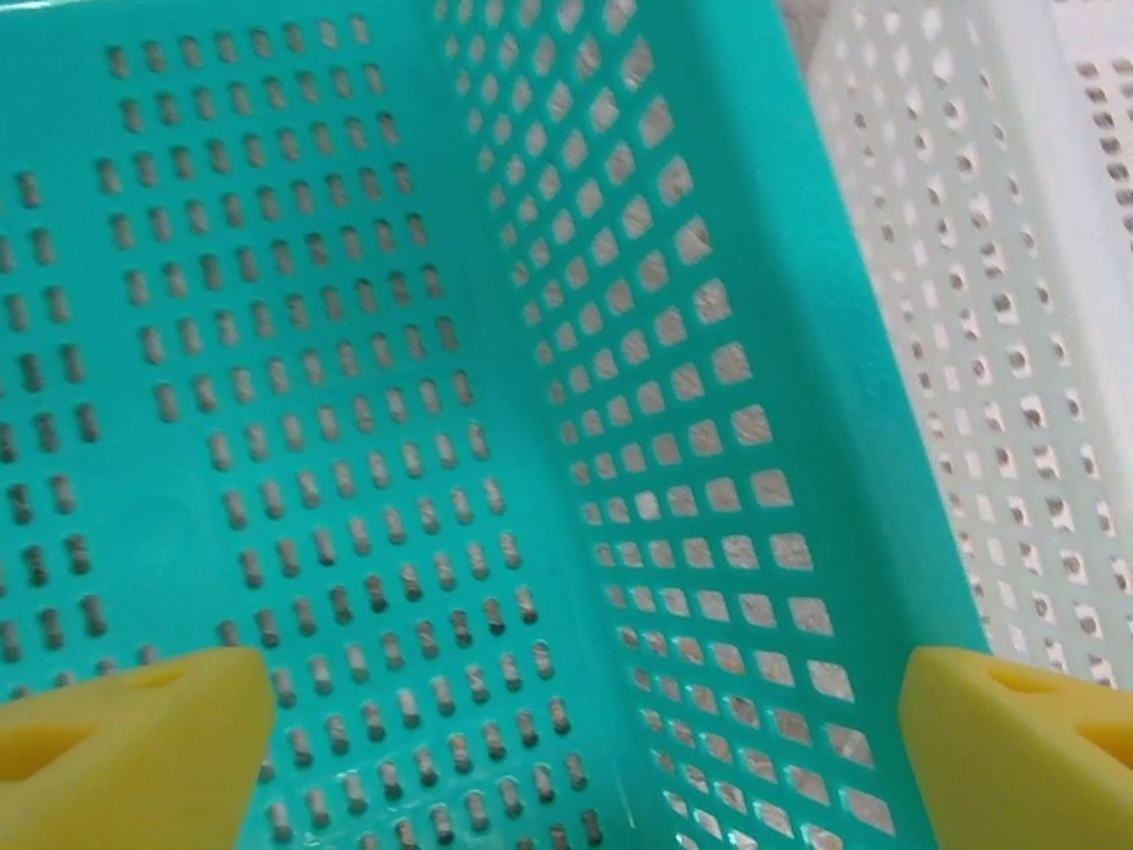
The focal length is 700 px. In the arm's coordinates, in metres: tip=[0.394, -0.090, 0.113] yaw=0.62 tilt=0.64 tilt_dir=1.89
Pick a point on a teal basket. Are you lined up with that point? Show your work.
Teal basket: at (447, 363)
Where the gripper would land if it went straight down: (510, 616)
Gap right in the picture ≈ -0.019 m
Gap up in the picture ≈ 0.066 m
Picture right, in the arm's axes = (cos(yaw), sin(yaw)) = (cos(0.62), sin(0.62)) = (0.814, 0.581)
Picture up, in the arm's axes = (-sin(yaw), cos(yaw)) = (-0.581, 0.814)
Move = gap right * picture right + gap up * picture up = -0.019 * (0.814, 0.581) + 0.066 * (-0.581, 0.814) = (-0.054, 0.043) m
New position = tip + move = (0.394, -0.090) + (-0.054, 0.043) = (0.340, -0.047) m
Distance to move = sqrt((-0.054)^2 + 0.043^2) = 0.069 m
Lined up (within 0.02 m)? 0.069 >= 0.02, so no
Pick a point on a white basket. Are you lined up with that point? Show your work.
White basket: at (978, 115)
Where the gripper would land if it went straight down: (510, 616)
Gap right in the picture ≈ 0.086 m
Gap up in the picture ≈ 0.107 m
Picture right, in the arm's axes = (cos(yaw), sin(yaw)) = (cos(0.62), sin(0.62)) = (0.814, 0.581)
Picture up, in the arm's axes = (-sin(yaw), cos(yaw)) = (-0.581, 0.814)
Move = gap right * picture right + gap up * picture up = 0.086 * (0.814, 0.581) + 0.107 * (-0.581, 0.814) = (0.008, 0.137) m
New position = tip + move = (0.394, -0.090) + (0.008, 0.137) = (0.402, 0.047) m
Distance to move = sqrt(0.008^2 + 0.137^2) = 0.137 m
Lined up (within 0.02 m)? 0.137 >= 0.02, so no
